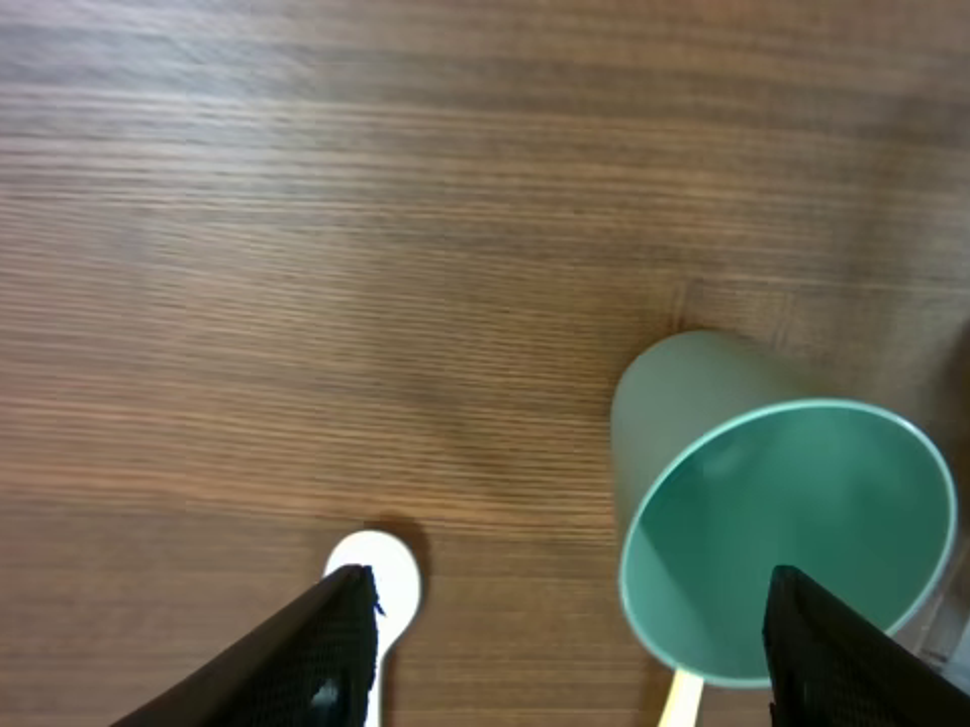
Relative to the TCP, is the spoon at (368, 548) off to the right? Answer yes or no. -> No
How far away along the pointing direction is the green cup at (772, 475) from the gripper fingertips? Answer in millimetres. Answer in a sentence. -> Depth-wise, along the approach, the green cup at (772, 475) lies in front of the fingers by 104 mm.
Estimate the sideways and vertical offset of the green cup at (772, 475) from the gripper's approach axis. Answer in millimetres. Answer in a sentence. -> In the end effector's frame, pointing the fingers straight at the green cup at (772, 475) calls for a shift of 65 mm right and 53 mm down.
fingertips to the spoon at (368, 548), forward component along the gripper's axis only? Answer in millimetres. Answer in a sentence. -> The approach depth from the fingertips to the spoon at (368, 548) is about 104 mm.
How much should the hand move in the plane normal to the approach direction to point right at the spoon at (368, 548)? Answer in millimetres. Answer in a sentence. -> Aligning the claw with the spoon at (368, 548) in the gripper's frame takes 70 mm left and 84 mm down.
